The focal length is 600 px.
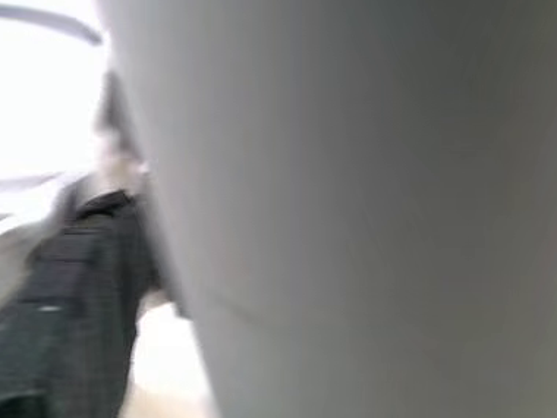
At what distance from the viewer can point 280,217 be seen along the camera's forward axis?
0.048 m

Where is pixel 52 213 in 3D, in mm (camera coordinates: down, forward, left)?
(1, 192, 74)

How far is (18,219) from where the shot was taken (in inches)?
7.87

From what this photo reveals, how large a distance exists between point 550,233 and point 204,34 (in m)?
0.031

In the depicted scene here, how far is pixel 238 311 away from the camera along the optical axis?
58mm

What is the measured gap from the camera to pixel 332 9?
37mm

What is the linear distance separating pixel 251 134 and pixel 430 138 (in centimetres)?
1.3

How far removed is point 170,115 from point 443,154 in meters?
0.022

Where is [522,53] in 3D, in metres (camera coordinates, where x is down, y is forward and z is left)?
(-0.011, 0.040, -0.016)

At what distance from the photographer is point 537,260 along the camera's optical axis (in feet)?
0.160

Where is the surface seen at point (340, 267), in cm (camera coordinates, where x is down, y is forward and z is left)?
(0.5, 4.9, -0.5)

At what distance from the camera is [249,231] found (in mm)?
50

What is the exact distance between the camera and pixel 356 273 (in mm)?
49

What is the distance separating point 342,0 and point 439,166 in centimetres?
1.4

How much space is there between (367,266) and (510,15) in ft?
0.070

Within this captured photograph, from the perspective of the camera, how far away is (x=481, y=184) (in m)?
0.044

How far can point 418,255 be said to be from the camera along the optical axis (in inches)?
1.86
